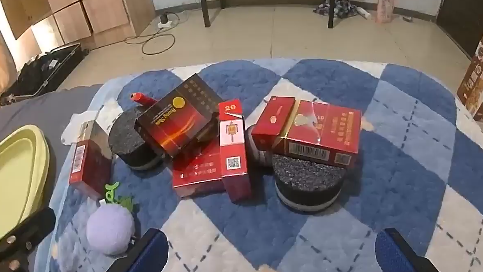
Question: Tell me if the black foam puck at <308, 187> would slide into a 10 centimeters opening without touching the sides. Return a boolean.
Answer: True

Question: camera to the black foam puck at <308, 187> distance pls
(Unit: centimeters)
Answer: About 21.9 centimeters.

